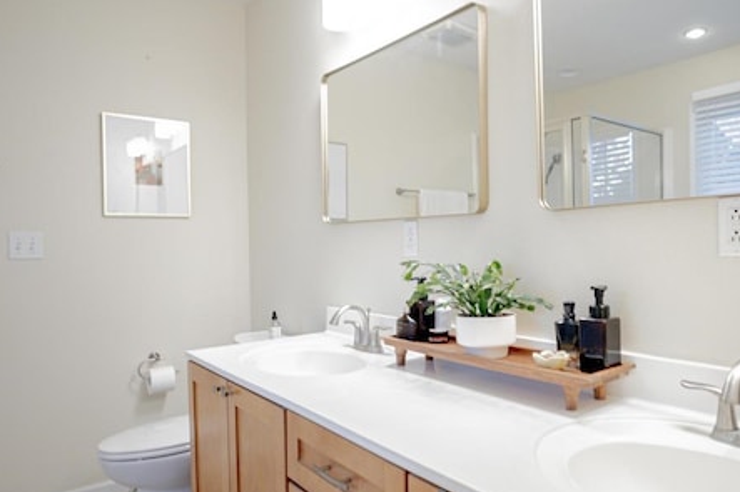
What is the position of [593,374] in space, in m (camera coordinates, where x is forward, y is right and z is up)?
(1.05, 0.46, -0.27)

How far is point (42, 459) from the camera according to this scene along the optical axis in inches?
86.7

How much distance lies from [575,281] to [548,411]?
1.16 feet

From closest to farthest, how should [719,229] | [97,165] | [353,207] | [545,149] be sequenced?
[719,229]
[545,149]
[353,207]
[97,165]

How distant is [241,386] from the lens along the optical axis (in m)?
1.38

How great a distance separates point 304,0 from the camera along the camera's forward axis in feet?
7.58

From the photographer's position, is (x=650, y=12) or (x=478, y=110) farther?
(x=478, y=110)

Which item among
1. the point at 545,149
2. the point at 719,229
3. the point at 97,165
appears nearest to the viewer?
the point at 719,229

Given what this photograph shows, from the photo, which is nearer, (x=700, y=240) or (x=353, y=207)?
(x=700, y=240)

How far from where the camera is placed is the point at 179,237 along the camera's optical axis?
2.59 m

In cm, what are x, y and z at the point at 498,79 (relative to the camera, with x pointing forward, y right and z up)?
(144, 35, 45)

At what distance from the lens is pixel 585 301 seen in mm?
1251

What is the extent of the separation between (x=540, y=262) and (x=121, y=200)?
1.94 meters

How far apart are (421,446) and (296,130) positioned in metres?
1.76

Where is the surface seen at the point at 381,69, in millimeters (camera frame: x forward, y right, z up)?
(1876, 42, 625)

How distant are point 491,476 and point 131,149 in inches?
89.3

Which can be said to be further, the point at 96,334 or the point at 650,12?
the point at 96,334

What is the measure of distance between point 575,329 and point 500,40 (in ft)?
2.62

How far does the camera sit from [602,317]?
3.69 ft

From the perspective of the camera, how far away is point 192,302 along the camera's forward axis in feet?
8.58

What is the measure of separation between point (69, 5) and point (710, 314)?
265 cm

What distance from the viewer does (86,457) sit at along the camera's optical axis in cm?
230

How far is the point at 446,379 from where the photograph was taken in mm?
1323
